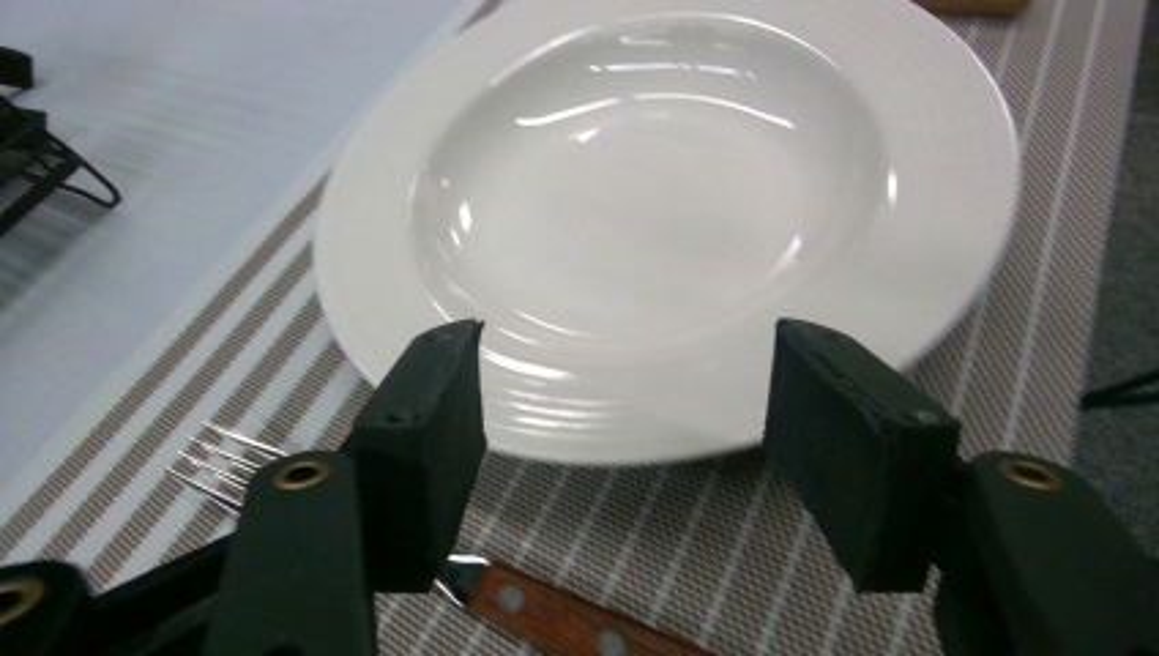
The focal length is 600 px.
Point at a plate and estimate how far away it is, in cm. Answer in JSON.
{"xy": [649, 173], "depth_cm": 21.5}
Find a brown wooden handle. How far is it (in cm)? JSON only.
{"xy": [545, 613], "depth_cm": 15.1}
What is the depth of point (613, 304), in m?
0.19
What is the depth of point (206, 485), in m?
0.20
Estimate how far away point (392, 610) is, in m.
0.16
